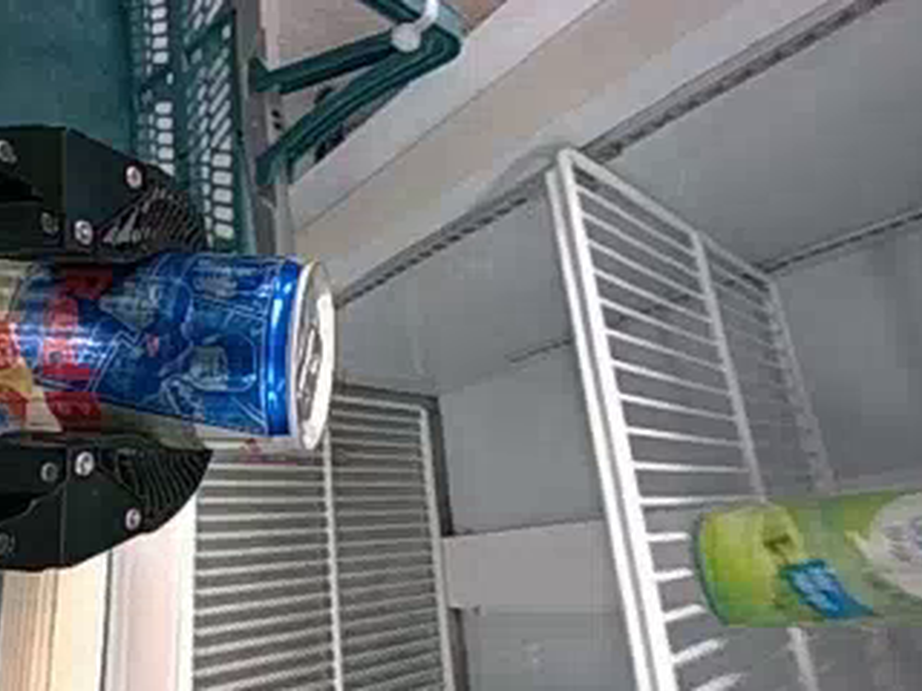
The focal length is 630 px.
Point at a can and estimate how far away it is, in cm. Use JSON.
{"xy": [897, 554], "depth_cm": 24.5}
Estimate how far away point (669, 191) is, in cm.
40.5
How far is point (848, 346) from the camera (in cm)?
51.8
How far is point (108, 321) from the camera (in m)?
0.15
